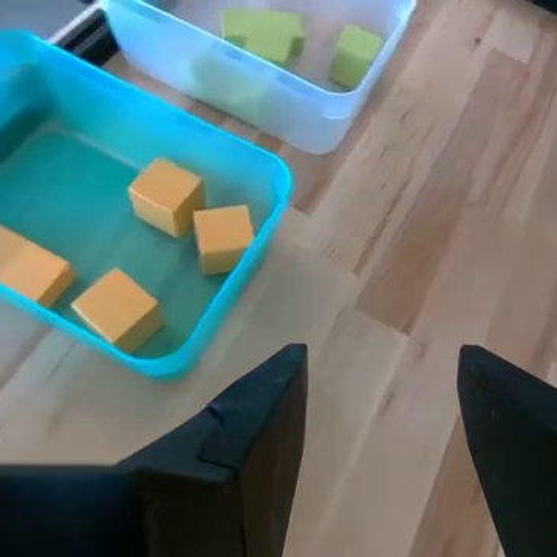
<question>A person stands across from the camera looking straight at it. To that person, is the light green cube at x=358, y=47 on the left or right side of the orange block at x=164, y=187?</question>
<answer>Left</answer>
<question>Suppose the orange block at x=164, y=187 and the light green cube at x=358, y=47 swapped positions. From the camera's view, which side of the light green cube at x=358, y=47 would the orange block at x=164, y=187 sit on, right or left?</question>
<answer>Right</answer>
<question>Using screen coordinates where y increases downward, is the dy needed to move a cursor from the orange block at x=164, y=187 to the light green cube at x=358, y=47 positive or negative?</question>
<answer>Negative</answer>
